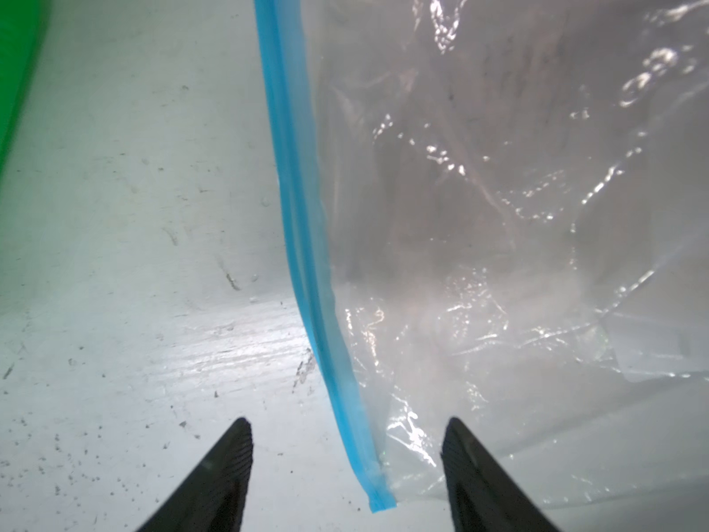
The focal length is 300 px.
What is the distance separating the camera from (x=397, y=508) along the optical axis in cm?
17.6

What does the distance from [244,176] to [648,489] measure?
27.2 centimetres

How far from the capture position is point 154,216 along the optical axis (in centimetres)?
12.6

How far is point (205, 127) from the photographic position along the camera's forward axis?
0.389ft

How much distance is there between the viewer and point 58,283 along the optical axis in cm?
13.0

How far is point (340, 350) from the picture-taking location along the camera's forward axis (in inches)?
5.81

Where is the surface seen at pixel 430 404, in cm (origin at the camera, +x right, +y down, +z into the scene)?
(3.9, 6.7, 15.8)

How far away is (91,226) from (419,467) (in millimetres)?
197

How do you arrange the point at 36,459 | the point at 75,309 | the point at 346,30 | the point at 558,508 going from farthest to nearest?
the point at 558,508 → the point at 36,459 → the point at 75,309 → the point at 346,30

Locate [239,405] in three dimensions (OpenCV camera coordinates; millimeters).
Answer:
(-60, 67, 153)

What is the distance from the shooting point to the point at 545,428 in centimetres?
16.4

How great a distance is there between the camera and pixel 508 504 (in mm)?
64

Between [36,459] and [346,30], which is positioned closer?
[346,30]

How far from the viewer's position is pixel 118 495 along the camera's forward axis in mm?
164

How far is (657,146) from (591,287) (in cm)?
6.1

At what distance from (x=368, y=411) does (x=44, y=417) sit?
16.7 centimetres

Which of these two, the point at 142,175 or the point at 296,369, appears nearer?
the point at 142,175

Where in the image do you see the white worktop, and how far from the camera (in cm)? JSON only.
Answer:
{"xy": [126, 276], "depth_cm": 13.2}
